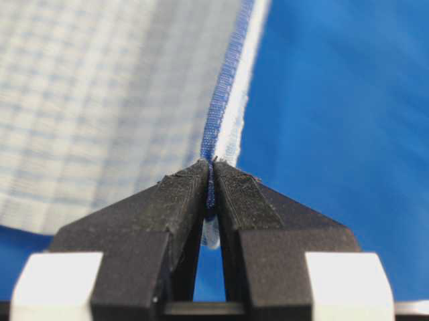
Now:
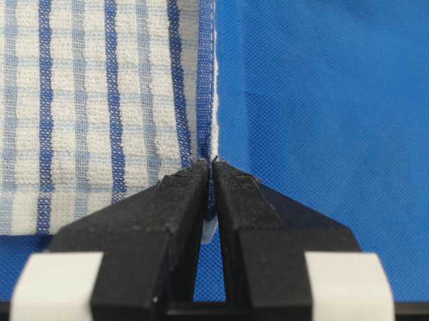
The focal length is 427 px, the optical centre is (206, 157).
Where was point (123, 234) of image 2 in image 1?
on the gripper
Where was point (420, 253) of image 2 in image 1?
out of view
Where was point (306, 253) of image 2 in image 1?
on the gripper
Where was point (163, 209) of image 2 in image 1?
on the gripper
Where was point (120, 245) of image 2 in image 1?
on the gripper
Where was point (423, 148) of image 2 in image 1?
out of view
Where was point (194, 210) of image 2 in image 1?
on the gripper
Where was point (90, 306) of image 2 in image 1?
on the gripper
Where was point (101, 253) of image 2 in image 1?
on the gripper
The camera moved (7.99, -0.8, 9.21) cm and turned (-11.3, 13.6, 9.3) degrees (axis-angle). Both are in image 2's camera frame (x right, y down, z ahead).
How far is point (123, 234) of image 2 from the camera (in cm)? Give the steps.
In image 1: it moves with the camera, so can't triangulate
Depth ≈ 8.2 cm
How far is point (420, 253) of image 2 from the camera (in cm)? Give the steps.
In image 1: out of view, so can't triangulate
Depth ≈ 20.2 cm
